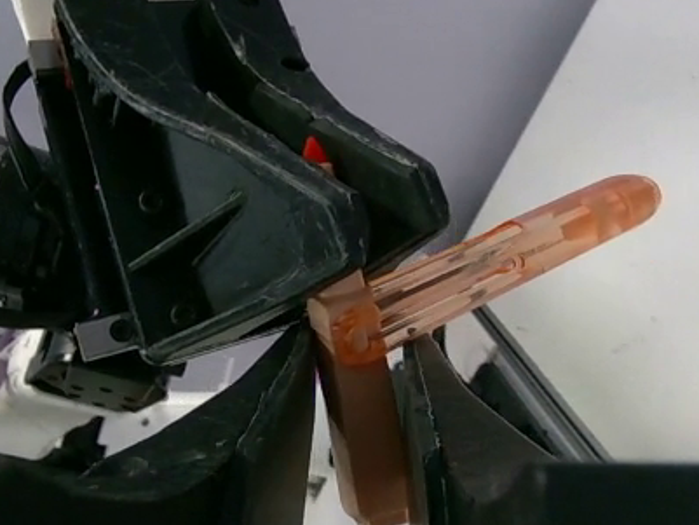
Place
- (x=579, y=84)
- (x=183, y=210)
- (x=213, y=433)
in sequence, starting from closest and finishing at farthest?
(x=213, y=433) → (x=183, y=210) → (x=579, y=84)

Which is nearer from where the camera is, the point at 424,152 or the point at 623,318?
the point at 623,318

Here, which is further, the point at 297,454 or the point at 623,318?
the point at 623,318

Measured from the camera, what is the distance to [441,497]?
6.0 cm

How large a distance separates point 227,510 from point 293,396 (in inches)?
1.77

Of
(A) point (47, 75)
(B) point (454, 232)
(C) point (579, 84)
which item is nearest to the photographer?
(A) point (47, 75)

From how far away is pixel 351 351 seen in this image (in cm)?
12.8

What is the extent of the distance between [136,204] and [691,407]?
0.357 m

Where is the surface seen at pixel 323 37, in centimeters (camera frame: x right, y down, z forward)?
(-2.4, -21.0, 63.8)

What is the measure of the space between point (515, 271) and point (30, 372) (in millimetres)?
272

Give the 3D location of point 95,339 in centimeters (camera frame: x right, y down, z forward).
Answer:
(-6.4, 1.9, 17.5)

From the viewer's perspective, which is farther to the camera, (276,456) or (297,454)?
(297,454)

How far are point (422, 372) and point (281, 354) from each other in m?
0.027

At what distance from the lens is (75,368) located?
30.3 centimetres

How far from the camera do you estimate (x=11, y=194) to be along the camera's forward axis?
23.7cm

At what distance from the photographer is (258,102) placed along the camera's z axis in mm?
170

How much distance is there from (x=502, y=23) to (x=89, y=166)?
56.8 cm

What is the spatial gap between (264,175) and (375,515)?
0.217ft

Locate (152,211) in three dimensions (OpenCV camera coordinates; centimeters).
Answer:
(-4.8, -1.2, 17.1)

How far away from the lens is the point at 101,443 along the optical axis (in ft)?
1.621

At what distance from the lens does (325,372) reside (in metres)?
0.133

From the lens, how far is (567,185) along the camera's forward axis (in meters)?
0.577

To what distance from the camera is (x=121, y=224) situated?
0.168 metres
